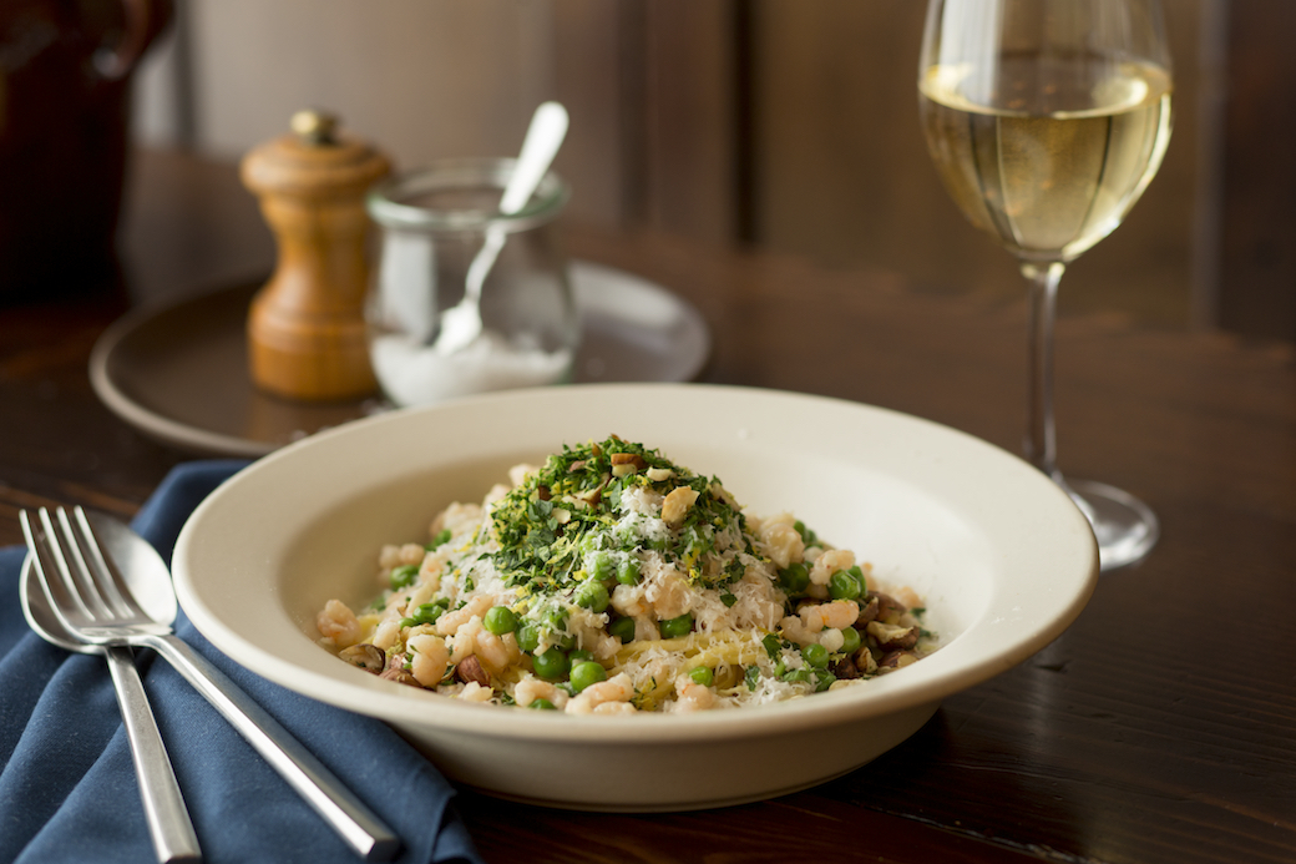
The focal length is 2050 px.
1. The wooden pepper mill and the spot at column 976, row 470: which one is nearer to the camera?
spot at column 976, row 470
2. Estimate the distance from the camera to the spot at column 927, row 478. [cm] Number only.
62.6
3. How far does the glass jar near column 441, row 278 lie from the point of view of this shot (cm)? Number only.
77.7
4. Estimate the distance from the camera to the small spoon in jar near column 495, row 235. [cm] Number only.
77.3
5. How far is the glass jar near column 441, row 278 to the wooden pepper mill near column 313, row 261 (cm)? Number only.
6.4
6. Would you say the spot at column 1248, row 375 lies more than 100 cm from where the camera is?
No.
7. Estimate the distance from the camera to the spot at column 633, row 362. [cm] Number only.
83.7
